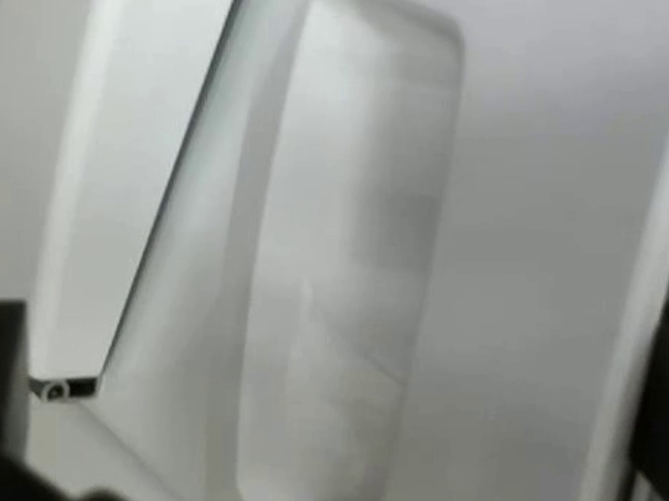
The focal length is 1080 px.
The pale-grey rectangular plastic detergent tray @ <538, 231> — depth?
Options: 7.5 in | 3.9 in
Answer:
7.5 in
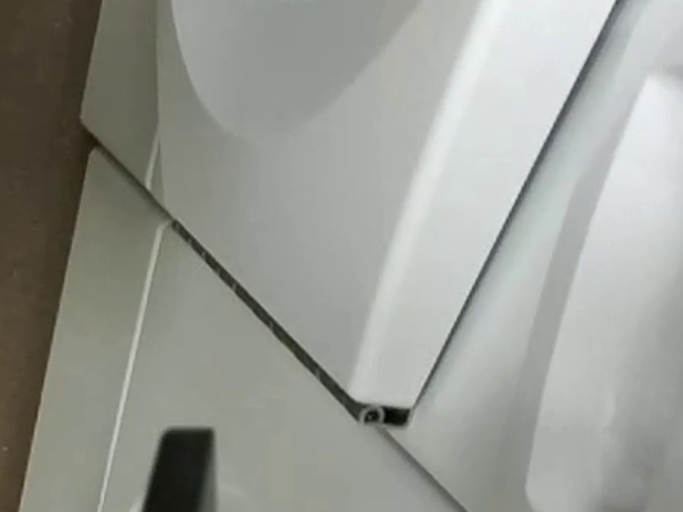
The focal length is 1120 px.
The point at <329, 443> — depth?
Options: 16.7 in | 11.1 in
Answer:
16.7 in
